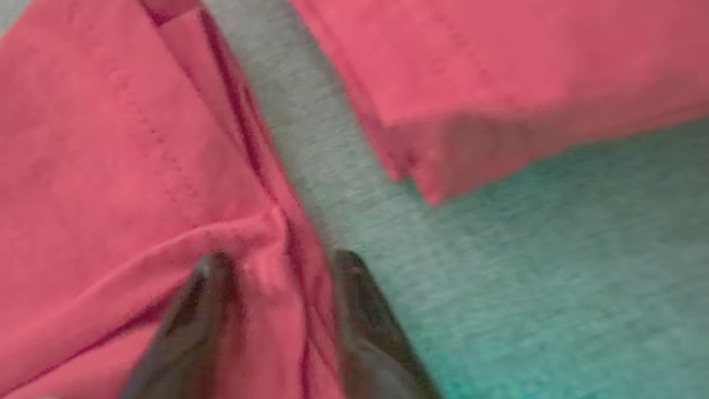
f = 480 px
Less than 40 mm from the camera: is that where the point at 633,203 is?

No.

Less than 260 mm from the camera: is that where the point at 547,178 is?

Yes.

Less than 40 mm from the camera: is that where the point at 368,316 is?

No.

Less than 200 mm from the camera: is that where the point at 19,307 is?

Yes.

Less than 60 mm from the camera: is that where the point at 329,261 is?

No.

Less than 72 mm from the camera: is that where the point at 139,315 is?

No.

